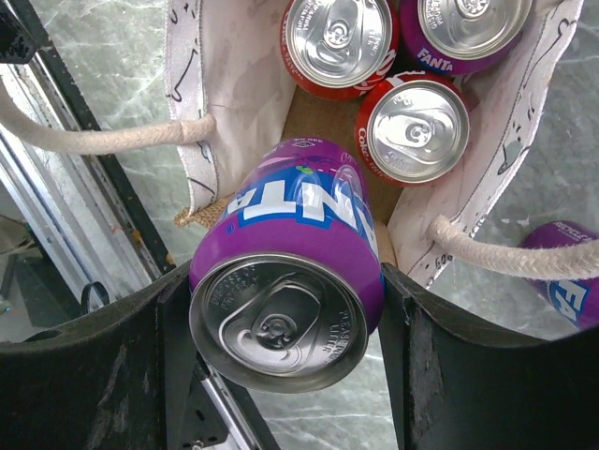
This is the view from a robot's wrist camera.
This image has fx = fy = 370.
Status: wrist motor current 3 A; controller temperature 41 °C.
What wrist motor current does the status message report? The reported wrist motor current is 3 A.
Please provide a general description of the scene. A gripper holds a purple Fanta can above an open fabric bag with rope handles, which contains two red cans and another purple can. A further purple can lies outside the bag on a grey-green, marble-patterned surface. Metal rails and dark fittings are visible along the left side.
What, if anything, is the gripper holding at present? The gripper is holding a purple Fanta can.
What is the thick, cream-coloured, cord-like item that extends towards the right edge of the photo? A rope bag handle.
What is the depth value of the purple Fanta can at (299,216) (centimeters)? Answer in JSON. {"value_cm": 11.0}
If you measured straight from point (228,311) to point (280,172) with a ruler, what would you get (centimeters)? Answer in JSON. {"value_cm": 5.5}
